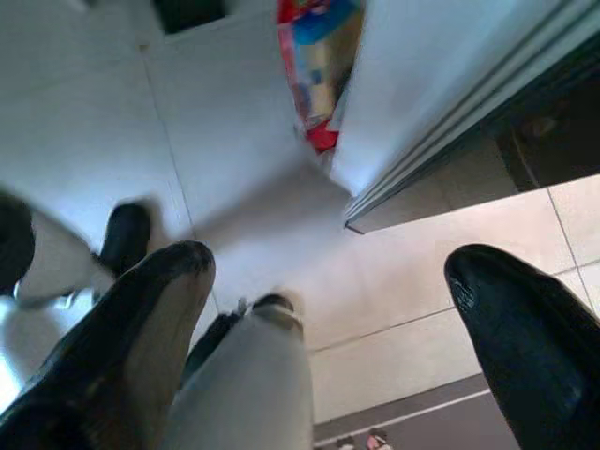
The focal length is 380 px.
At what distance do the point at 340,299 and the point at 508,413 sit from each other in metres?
0.58

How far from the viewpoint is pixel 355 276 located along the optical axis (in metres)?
0.65

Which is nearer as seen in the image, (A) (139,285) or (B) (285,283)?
(A) (139,285)

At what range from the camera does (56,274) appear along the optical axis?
38.3 cm

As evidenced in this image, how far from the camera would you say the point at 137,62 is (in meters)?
0.66

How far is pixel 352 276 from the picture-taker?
2.129 ft

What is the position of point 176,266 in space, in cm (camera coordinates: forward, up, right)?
(8.3, -1.0, -2.7)

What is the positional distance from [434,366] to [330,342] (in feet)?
0.59

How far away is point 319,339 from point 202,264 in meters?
0.59

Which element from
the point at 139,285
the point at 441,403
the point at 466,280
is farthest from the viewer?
the point at 441,403

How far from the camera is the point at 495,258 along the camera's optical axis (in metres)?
0.09

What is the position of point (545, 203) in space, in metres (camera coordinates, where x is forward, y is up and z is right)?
(0.660, 0.027, 0.428)

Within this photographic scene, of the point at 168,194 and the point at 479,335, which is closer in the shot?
the point at 479,335

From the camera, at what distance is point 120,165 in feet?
2.15

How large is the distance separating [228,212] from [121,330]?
1.956 ft

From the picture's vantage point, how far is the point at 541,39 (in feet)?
0.28

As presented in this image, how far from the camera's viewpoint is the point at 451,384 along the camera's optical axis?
2.097ft
